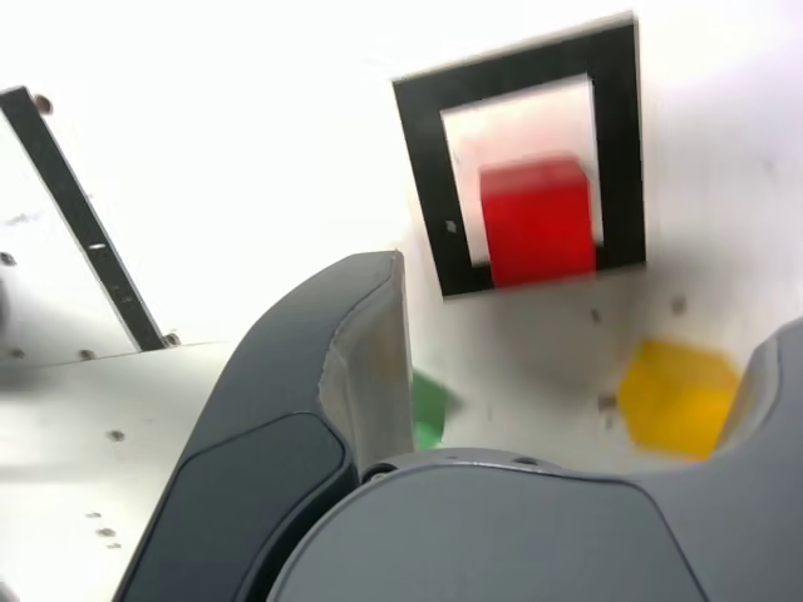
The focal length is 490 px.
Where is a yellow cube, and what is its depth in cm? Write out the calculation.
Location: (674, 394)
Endpoints: (660, 453), (691, 346)
Apparent span = √((691 - 660)² + (453 - 346)²) = 111 px
Real span ≈ 5.5 cm
Depth = focal length × real span / apparent span = 490 × 5.5 / 111 = 24.3 cm
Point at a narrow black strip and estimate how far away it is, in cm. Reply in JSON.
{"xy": [78, 213], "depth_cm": 25.9}
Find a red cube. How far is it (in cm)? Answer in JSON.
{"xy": [538, 221], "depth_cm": 18.4}
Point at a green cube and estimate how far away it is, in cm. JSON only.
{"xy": [430, 406], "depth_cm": 27.2}
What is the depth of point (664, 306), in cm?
23.6
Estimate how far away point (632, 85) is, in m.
0.194
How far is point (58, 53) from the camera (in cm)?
22.2
